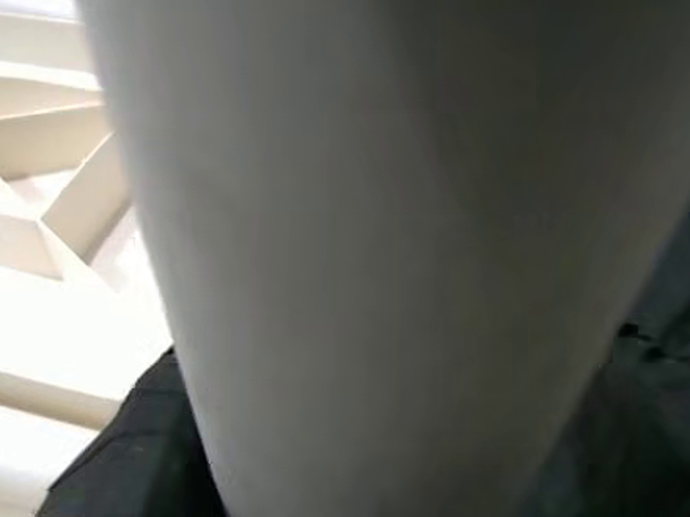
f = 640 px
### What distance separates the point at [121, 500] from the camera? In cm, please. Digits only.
5.7

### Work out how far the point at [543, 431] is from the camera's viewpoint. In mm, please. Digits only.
61

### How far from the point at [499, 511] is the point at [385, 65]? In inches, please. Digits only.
1.9

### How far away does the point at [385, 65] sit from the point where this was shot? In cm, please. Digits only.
3.9

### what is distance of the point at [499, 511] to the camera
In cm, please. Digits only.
6.6

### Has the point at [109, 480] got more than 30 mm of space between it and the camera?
Yep.

